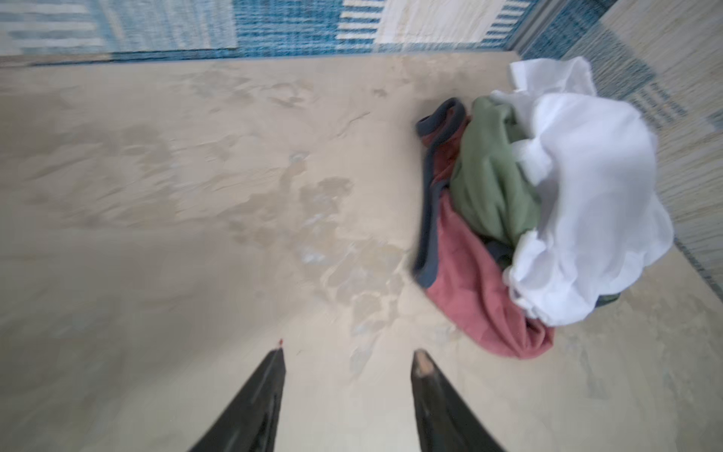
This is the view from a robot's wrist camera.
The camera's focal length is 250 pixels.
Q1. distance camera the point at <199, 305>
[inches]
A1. 7.5

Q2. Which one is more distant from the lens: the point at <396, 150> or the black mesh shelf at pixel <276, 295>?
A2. Not in frame

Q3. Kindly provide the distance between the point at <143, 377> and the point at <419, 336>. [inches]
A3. 8.1

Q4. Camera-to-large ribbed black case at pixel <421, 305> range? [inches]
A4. Large ribbed black case not found

